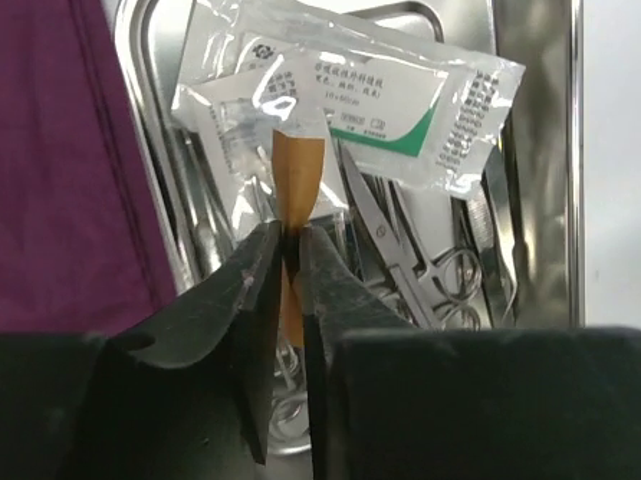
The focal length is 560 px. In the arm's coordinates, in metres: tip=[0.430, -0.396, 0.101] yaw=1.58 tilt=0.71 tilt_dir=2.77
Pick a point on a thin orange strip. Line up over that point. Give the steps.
Thin orange strip: pixel (295, 174)
Spot straight below the gripper: (289, 235)
Error right in the image ≈ 0.000 m
Error up in the image ≈ 0.018 m
Image right, in the arm's axes = (cos(yaw), sin(yaw)) = (cos(1.58), sin(1.58)) = (-0.009, 1.000)
Image up, in the arm's axes = (-sin(yaw), cos(yaw)) = (-1.000, -0.009)
Move = error right * image right + error up * image up = 0.000 * (-0.009, 1.000) + 0.018 * (-1.000, -0.009) = (-0.018, 0.000) m
Target = tip + move = (0.430, -0.396) + (-0.018, 0.000) = (0.412, -0.396) m
Distance to move = sqrt((-0.018)^2 + 0.000^2) = 0.018 m
Lined up already (within 0.02 m)? 0.018 < 0.02, so yes
